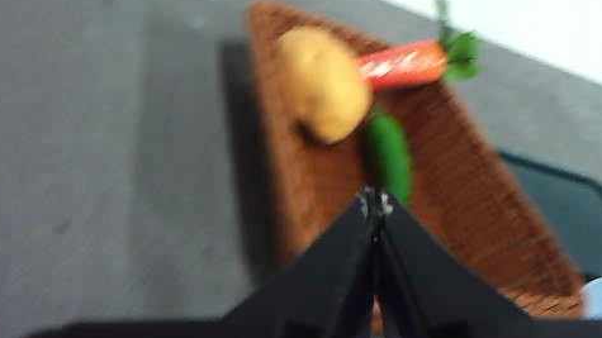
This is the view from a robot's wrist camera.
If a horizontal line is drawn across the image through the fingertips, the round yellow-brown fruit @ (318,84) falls above it.
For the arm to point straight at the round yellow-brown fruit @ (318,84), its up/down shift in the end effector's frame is 6.5 cm down.
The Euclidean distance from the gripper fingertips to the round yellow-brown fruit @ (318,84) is 27.9 cm.
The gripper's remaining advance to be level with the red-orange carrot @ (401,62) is 36.3 cm.
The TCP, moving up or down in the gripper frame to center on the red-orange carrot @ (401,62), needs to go 7.8 cm down.
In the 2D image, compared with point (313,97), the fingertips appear lower.
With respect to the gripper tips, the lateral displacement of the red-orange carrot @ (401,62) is 2.2 cm right.
